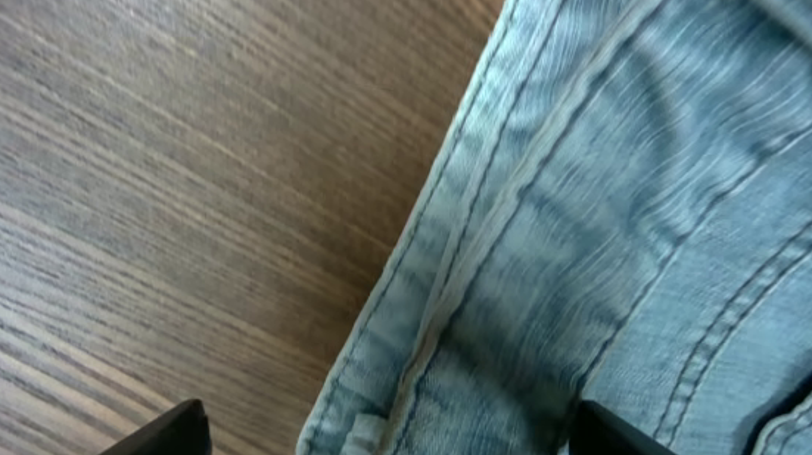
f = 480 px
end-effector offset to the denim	Right: 0.06 meters, up: 0.01 meters and forward: 0.04 meters.
